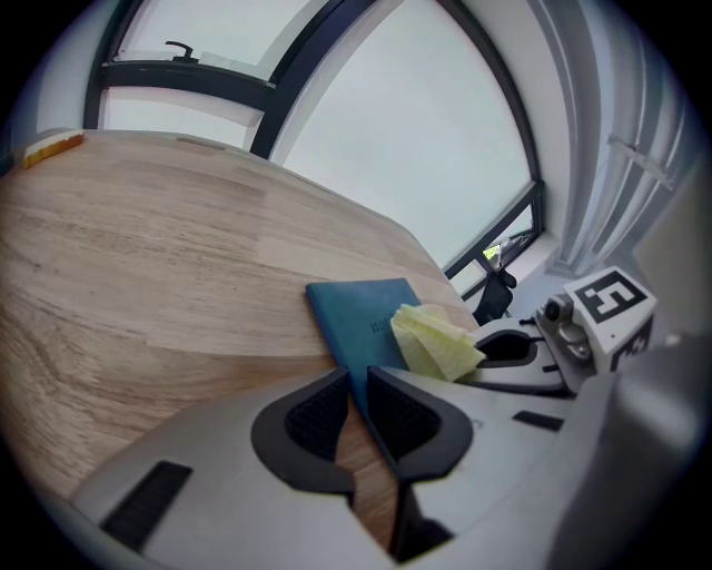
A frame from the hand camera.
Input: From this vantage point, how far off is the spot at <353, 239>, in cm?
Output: 26.5 centimetres.
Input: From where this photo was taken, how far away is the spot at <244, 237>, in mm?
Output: Depth: 137 millimetres.
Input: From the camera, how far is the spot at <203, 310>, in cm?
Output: Maybe 8.1 centimetres.
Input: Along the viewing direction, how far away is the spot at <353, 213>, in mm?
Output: 363 millimetres, roughly.
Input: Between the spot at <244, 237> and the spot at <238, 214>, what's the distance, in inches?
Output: I'd say 1.6 inches.
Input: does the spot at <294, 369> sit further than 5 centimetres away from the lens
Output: Yes.
